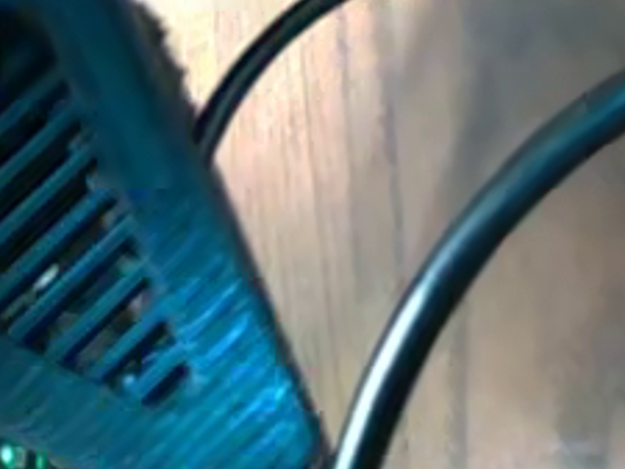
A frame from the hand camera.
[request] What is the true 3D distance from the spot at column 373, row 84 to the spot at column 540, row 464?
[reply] 11.2cm
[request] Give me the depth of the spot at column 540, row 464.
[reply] 16.3cm
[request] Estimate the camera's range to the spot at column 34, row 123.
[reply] 9.7cm
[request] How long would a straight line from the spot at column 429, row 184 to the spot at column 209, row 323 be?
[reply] 11.9cm
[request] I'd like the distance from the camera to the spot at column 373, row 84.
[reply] 23.7cm
